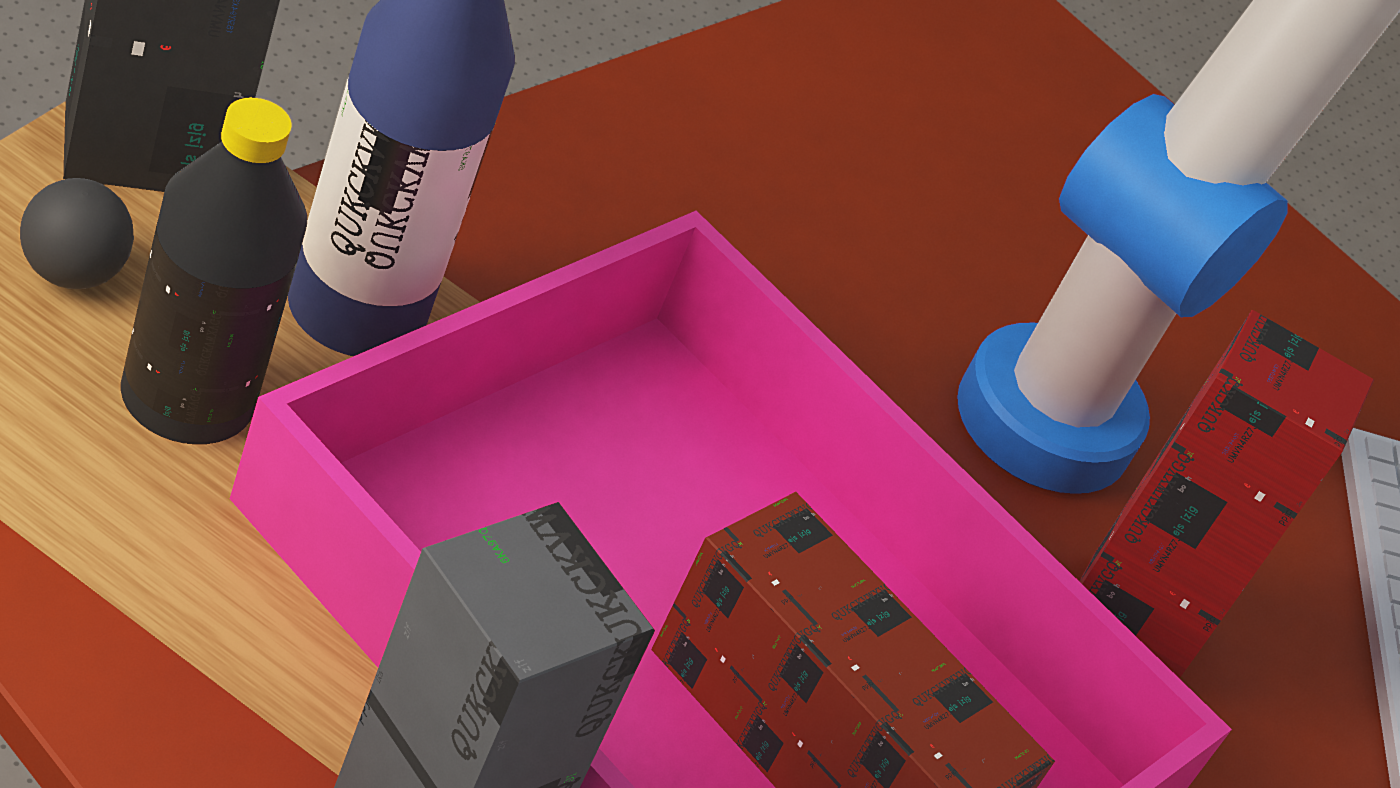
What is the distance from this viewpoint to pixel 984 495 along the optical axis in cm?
135.2

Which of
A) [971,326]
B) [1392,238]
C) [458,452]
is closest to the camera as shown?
[458,452]

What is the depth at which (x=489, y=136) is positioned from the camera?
4.304ft

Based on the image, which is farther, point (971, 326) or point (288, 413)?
point (971, 326)

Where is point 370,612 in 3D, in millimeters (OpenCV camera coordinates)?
(-155, 103, 1239)

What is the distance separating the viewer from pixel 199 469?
1301mm

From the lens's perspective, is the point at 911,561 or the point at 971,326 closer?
the point at 911,561

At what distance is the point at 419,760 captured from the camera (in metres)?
1.104

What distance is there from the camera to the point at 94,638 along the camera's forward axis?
121.3 cm

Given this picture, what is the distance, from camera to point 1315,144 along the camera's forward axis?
3.460 meters

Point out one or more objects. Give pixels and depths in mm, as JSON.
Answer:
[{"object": "box", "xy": [1225, 488], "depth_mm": 1312}]

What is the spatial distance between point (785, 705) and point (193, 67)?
1.490 ft

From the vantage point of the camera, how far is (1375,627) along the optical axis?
147.4 centimetres

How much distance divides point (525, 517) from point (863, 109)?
2.155 ft

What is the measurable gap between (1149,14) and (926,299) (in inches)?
82.35

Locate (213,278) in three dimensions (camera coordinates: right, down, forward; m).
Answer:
(-0.227, -0.054, 1.229)

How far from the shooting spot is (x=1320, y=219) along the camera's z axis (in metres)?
3.346

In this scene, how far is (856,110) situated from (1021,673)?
449 mm
